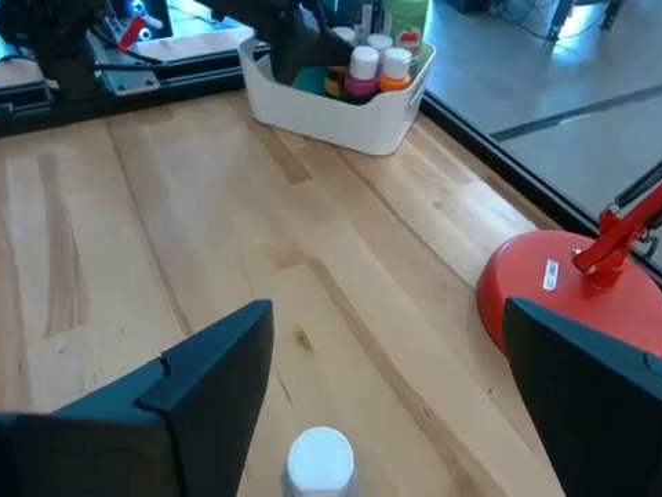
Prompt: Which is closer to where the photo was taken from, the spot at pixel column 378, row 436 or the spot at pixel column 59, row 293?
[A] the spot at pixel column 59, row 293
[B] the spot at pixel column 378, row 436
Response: B

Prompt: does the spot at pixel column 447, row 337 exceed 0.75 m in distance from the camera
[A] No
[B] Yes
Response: A

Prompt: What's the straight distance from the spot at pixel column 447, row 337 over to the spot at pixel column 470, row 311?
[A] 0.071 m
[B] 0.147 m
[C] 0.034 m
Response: C

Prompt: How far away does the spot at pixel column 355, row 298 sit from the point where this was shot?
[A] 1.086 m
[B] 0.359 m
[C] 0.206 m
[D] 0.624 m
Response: B

